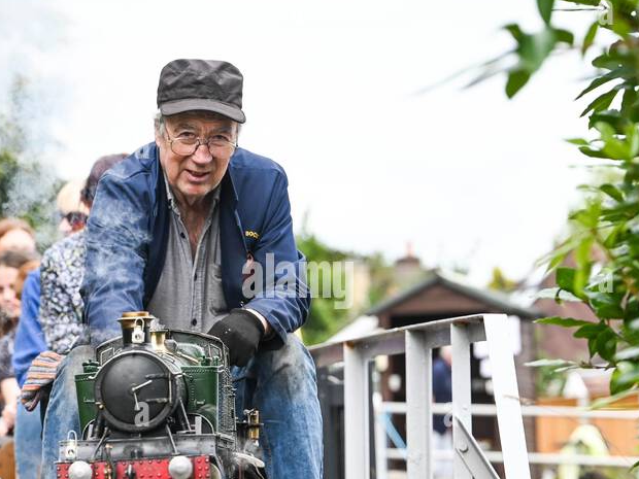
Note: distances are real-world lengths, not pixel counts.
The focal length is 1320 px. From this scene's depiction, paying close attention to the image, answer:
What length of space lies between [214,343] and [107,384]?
0.48m

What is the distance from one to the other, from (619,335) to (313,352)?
5115 millimetres

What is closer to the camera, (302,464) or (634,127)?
(634,127)

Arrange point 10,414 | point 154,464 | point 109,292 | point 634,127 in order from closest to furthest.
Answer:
point 634,127
point 154,464
point 109,292
point 10,414

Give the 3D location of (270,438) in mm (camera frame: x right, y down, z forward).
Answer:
(-191, 777, 5101)

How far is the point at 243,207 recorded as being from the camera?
5.28 meters

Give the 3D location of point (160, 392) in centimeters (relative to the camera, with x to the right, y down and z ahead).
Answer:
(-50, 48, 411)

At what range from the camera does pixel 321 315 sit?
44.9 m

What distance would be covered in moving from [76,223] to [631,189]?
4967 millimetres

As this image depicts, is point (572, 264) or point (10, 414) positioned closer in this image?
point (572, 264)

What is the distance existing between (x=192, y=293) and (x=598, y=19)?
9.21ft

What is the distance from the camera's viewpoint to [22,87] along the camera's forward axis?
15.7 meters

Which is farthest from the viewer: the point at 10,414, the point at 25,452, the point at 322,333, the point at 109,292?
the point at 322,333

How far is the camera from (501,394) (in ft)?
14.4

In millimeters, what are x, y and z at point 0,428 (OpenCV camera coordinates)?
(-1868, 1102, 7619)

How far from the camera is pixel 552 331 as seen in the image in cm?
3627

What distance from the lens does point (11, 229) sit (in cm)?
833

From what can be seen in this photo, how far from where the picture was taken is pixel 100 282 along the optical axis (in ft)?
16.0

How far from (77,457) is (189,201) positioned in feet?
4.75

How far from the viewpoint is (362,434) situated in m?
6.71

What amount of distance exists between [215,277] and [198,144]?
0.58 meters

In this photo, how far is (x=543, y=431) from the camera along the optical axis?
28.5 m

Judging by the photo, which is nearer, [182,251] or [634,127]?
[634,127]
